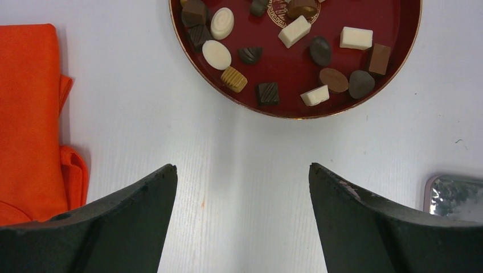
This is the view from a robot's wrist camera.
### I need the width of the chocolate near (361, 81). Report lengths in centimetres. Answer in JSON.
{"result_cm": 3.0}

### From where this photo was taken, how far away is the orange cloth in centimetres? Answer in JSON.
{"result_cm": 27.1}

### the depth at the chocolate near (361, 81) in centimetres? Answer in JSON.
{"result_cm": 28.9}

